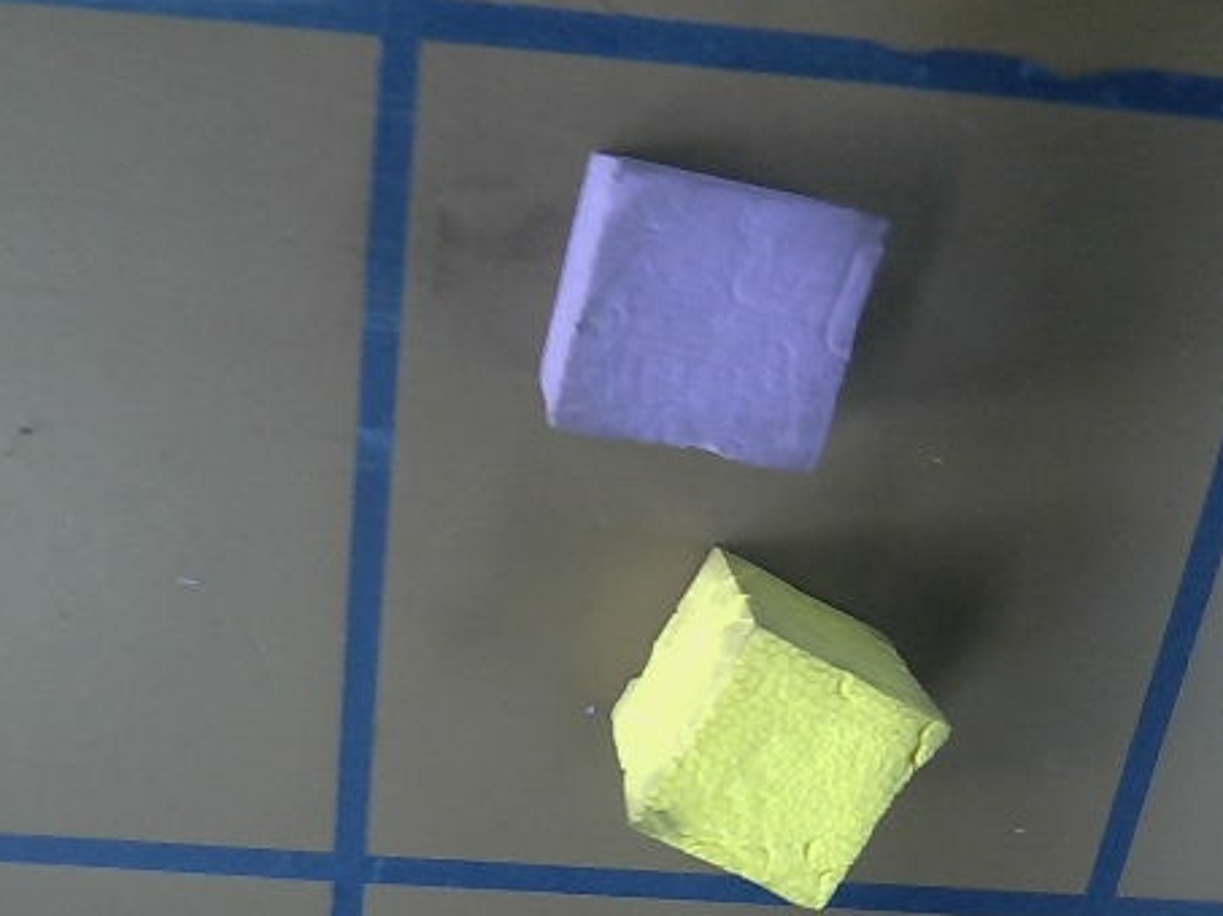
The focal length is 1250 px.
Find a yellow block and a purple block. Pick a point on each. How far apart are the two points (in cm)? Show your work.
Yellow block: pixel (778, 730), depth ≈ 30.5 cm
Purple block: pixel (711, 309), depth ≈ 27.5 cm
Offset in the image plane ≈ 9.7 cm
Depth offset = 30.5 − 27.5 = 3.0 cm
Distance = √(offset in the image plane² + depth offset²) = √(9.7² + 3.0²) = 10.2 cm
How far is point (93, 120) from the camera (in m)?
0.312
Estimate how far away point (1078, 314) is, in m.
0.338
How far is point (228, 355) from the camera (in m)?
0.335
